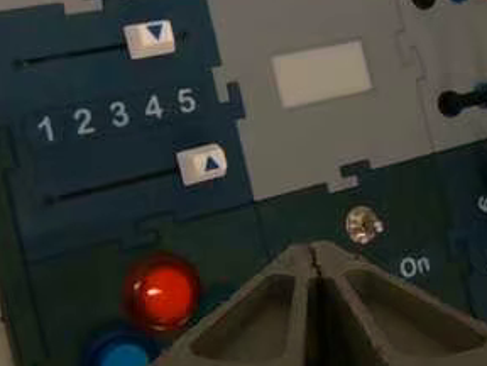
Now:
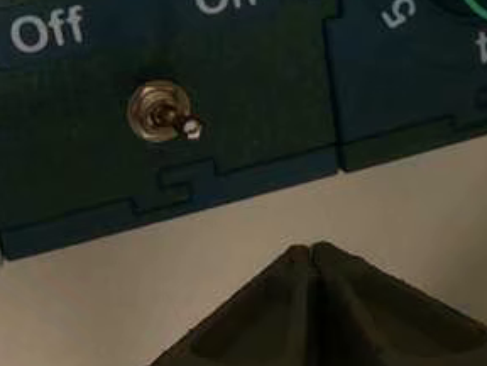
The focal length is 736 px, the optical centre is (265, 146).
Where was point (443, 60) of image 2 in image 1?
out of view
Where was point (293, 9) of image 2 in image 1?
[447, 270]
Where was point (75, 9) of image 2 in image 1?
hidden
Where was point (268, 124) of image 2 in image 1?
hidden
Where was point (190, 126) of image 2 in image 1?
hidden
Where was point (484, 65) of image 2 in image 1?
out of view
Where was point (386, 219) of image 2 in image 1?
out of view
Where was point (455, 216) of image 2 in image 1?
out of view
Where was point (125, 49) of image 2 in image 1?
hidden
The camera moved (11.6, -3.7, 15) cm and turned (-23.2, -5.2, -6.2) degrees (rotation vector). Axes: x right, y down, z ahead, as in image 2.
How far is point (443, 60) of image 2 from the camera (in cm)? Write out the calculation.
Match in image 1: out of view, so can't triangulate
Depth ≈ 21.9 cm
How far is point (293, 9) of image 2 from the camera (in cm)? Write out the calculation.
Match in image 1: (447, 270)
Lens distortion: small
Without the rotation = (447, 270) rotated by (23.2, 5.2, 6.2) degrees = (524, -9)
Shift in x = 524 − 293 = 231 px
Pixels from centre = 524 − 265 = 259 px
Depth = (focal length × move right − pixels from centre × move ahead) ÷ shift = (736 × 11.6 − 259 × 15) ÷ 231 = (8537.6 − 3885) ÷ 231 = 4652.6 ÷ 231 = 20.1 cm
